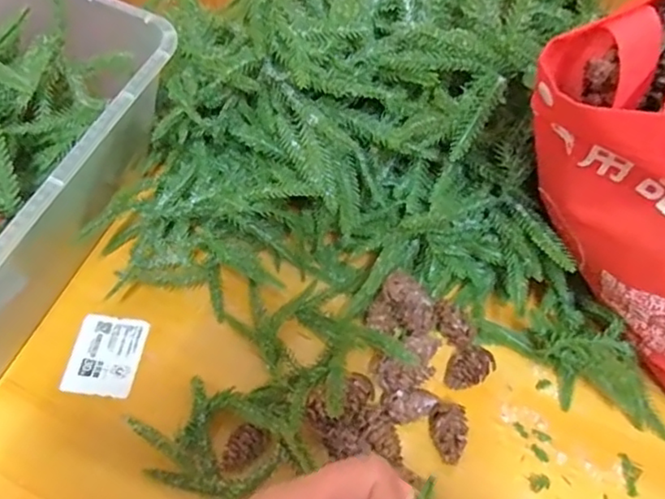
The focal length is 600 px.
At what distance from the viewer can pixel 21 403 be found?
0.398 m

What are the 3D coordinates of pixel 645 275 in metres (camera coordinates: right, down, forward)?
(0.164, 0.014, 0.330)

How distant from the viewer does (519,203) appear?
405 millimetres

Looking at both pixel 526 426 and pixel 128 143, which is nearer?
pixel 526 426

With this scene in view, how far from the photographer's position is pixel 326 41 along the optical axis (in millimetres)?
365

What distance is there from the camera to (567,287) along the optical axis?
1.359ft

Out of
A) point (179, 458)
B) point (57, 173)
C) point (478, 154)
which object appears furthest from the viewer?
point (478, 154)

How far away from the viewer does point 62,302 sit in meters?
0.440

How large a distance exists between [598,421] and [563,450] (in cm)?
3.6

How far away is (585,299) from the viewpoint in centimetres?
41.2

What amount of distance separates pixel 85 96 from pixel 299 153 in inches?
5.94

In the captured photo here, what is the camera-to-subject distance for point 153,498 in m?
0.362

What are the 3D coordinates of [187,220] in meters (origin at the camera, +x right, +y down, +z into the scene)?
(-0.105, -0.021, 0.431)

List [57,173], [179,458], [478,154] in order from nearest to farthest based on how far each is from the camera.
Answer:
[57,173] → [179,458] → [478,154]

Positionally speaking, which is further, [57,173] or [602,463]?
[602,463]

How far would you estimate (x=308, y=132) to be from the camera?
15.22 inches

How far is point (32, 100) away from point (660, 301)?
405mm

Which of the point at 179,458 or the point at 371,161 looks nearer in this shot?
the point at 179,458

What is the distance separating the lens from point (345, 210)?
41.3 cm

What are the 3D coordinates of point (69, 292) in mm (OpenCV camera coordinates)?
(-200, 32, 447)

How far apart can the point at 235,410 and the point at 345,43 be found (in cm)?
23.9

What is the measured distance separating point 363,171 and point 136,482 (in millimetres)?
252

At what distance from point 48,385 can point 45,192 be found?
0.507 ft
